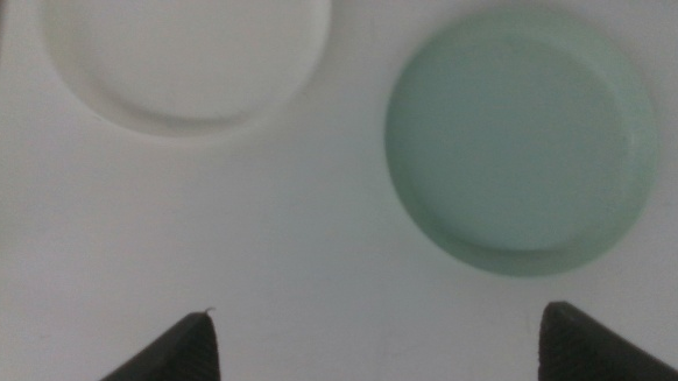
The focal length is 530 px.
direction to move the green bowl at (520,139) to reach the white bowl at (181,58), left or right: left
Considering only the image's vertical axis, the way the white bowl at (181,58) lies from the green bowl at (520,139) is up.
